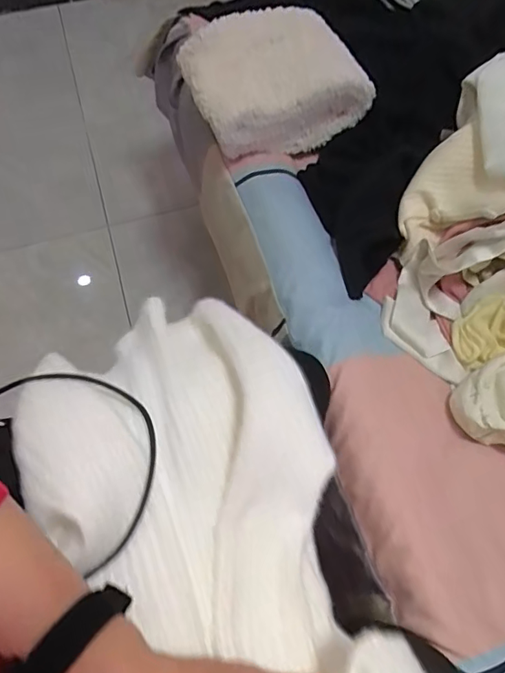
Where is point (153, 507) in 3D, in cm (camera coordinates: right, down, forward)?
(-7.6, 13.1, 38.4)

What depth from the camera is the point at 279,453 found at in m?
0.433

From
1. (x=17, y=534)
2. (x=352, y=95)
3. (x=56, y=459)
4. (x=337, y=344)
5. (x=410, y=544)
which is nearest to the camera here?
(x=17, y=534)

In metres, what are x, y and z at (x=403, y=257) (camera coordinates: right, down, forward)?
(0.195, -0.102, 0.651)

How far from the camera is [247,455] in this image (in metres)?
0.423

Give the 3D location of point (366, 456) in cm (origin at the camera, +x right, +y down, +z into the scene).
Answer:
(12.1, 12.8, 53.4)

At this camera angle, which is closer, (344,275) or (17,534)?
(17,534)

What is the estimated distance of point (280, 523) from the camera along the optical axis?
0.418 m

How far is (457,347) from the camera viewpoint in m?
0.614

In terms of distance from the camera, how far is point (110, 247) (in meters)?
1.137

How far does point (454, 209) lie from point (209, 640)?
53.9 centimetres

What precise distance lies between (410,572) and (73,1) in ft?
5.260

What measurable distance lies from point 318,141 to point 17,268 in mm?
734

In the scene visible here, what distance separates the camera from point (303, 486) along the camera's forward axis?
1.425 feet

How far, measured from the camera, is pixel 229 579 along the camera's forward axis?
0.387 meters

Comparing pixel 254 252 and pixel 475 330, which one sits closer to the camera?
pixel 475 330

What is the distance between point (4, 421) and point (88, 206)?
801 mm

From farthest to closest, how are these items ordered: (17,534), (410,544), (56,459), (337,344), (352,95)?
(352,95) > (337,344) > (410,544) > (56,459) > (17,534)

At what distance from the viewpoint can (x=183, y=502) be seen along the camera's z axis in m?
0.399

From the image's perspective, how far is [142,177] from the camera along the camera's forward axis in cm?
117.1

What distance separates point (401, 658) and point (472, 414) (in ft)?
0.920

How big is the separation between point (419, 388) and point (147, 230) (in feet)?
2.593
